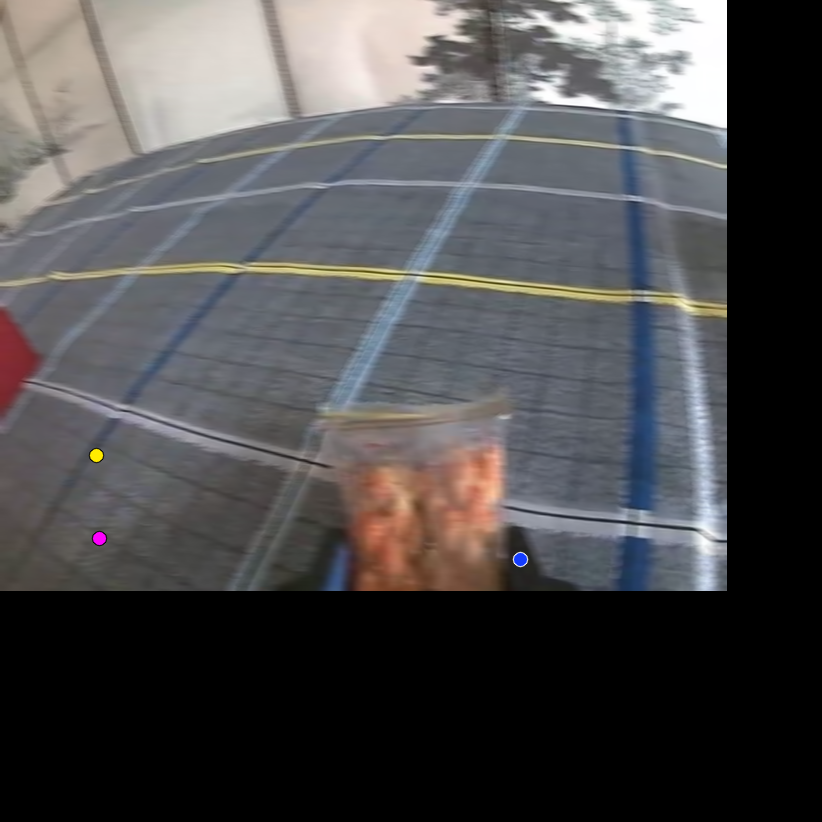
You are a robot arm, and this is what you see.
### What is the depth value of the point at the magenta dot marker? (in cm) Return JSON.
{"answer_cm": 14.2}

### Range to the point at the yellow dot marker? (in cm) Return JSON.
{"answer_cm": 17.8}

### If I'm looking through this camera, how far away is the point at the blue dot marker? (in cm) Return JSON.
{"answer_cm": 8.7}

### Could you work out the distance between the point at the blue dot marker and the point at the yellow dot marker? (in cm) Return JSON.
{"answer_cm": 17.6}

